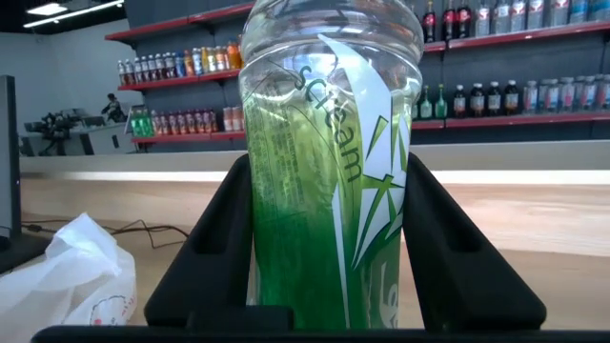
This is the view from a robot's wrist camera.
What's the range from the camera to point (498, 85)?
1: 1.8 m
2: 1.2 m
1
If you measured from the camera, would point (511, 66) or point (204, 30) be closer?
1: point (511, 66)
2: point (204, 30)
1
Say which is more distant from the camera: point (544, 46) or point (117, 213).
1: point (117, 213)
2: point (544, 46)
2
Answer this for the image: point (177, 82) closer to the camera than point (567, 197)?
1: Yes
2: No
2
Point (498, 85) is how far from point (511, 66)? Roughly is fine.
0.1 m
